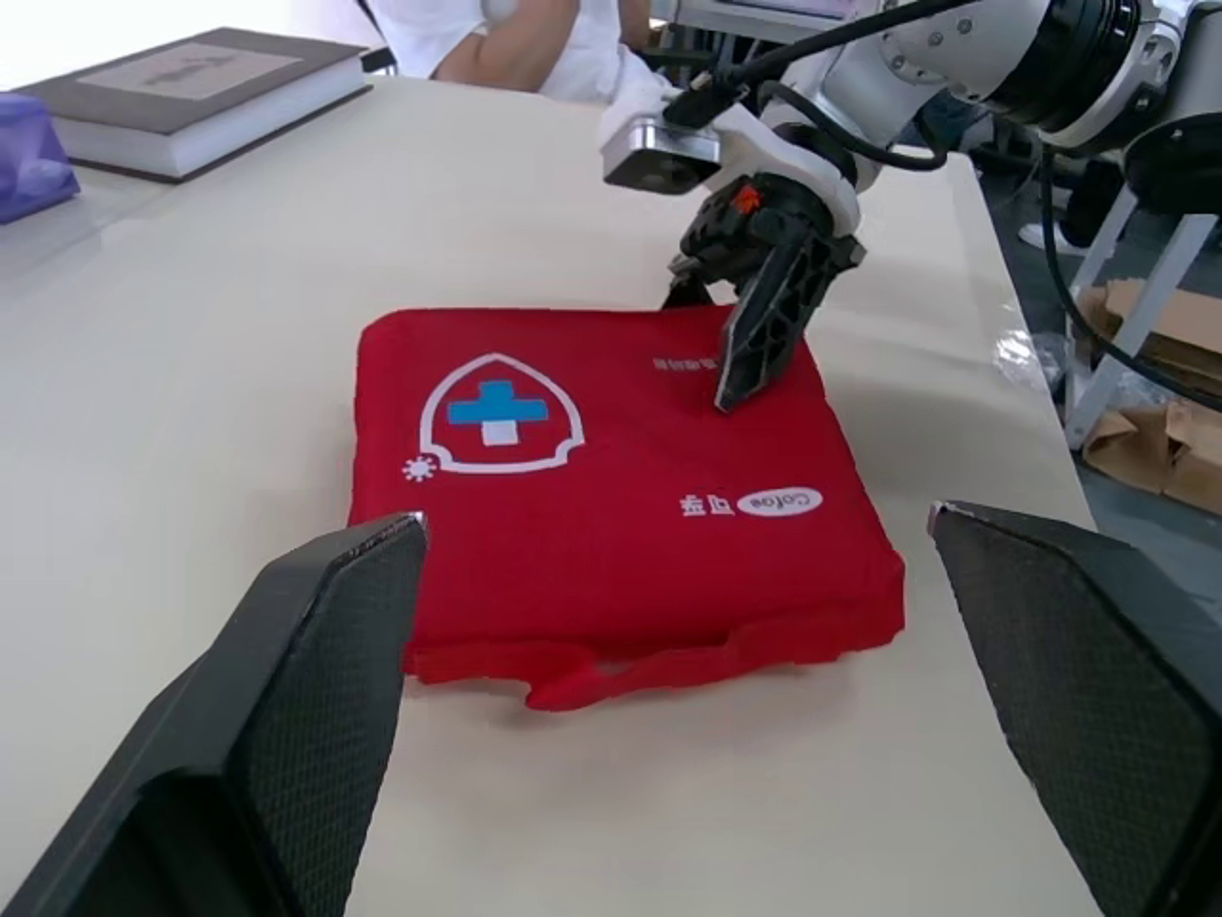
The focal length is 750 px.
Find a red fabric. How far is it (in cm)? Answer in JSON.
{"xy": [579, 577], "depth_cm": 21.5}
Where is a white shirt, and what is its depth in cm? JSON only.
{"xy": [422, 29], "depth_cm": 94.2}
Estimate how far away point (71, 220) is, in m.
0.47
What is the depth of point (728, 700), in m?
0.24
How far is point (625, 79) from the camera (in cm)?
108.9
